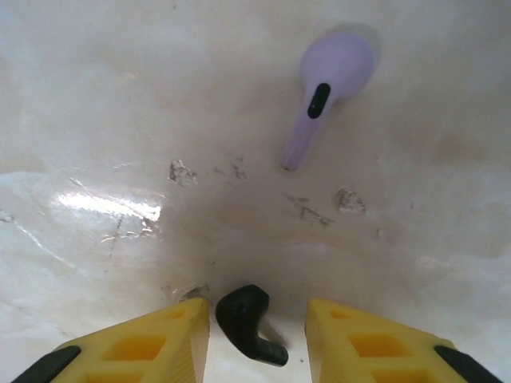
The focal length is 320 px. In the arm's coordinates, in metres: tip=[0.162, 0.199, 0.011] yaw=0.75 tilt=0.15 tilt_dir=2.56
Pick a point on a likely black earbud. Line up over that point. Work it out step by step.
Likely black earbud: at (240, 310)
Where the gripper would land: (257, 313)
Gap right in the image ≈ -0.005 m
Gap up in the image ≈ 0.002 m
Image right, in the arm's axes = (cos(yaw), sin(yaw)) = (cos(0.75), sin(0.75)) = (0.732, 0.682)
Image up, in the arm's axes = (-sin(yaw), cos(yaw)) = (-0.682, 0.732)
Move = gap right * image right + gap up * image up = -0.005 * (0.732, 0.682) + 0.002 * (-0.682, 0.732) = (-0.005, -0.002) m
Goal = tip + move = (0.162, 0.199) + (-0.005, -0.002) = (0.157, 0.197) m
Distance to move = sqrt((-0.005)^2 + (-0.002)^2) = 0.005 m
Lined up to begin with (within 0.02 m)? 0.005 < 0.02, so yes
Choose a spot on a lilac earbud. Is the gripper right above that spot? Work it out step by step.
Lilac earbud: at (338, 63)
Where the gripper would land: (257, 313)
Gap right in the image ≈ 0.018 m
Gap up in the image ≈ 0.068 m
Image right, in the arm's axes = (cos(yaw), sin(yaw)) = (cos(0.75), sin(0.75)) = (0.732, 0.682)
Image up, in the arm's axes = (-sin(yaw), cos(yaw)) = (-0.682, 0.732)
Move = gap right * image right + gap up * image up = 0.018 * (0.732, 0.682) + 0.068 * (-0.682, 0.732) = (-0.033, 0.062) m
Goal = tip + move = (0.162, 0.199) + (-0.033, 0.062) = (0.129, 0.261) m
Distance to move = sqrt((-0.033)^2 + 0.062^2) = 0.070 m
Lined up (within 0.02 m)? 0.070 >= 0.02, so no
